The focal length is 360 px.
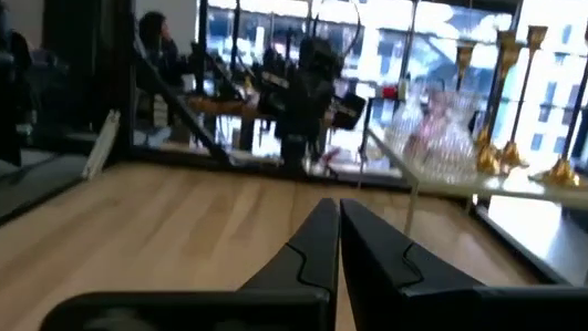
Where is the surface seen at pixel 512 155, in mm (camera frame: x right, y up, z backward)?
(311, 14, -496)

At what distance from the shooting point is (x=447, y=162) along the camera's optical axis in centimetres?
39.1

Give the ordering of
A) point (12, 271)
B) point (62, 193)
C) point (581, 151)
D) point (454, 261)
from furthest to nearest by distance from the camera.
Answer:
point (581, 151) > point (62, 193) > point (454, 261) > point (12, 271)

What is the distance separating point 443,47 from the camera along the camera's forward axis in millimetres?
4008

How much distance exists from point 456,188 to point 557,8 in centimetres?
478.5

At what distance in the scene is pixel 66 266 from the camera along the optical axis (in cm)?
41.8

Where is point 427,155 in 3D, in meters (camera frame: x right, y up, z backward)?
(0.161, 0.012, -0.423)

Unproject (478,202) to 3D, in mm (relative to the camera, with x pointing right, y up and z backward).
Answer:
(380, -75, -721)

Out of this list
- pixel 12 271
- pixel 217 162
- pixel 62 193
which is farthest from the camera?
pixel 217 162

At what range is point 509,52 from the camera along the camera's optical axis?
40.9 centimetres

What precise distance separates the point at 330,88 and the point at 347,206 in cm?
51.2

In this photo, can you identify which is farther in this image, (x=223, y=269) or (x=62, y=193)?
(x=62, y=193)

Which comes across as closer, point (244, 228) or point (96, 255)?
point (96, 255)

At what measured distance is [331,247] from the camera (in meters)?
0.073

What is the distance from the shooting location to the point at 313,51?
60.6 centimetres

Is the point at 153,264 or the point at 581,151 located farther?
the point at 581,151

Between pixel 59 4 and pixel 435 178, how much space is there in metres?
4.051

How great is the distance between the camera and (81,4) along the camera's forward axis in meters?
3.361

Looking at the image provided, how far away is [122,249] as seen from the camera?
1.512 feet

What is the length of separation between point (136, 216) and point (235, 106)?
1303mm

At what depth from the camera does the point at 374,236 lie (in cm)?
7.8

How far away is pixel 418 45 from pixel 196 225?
404.2cm

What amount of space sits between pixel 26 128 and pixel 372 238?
94.1cm
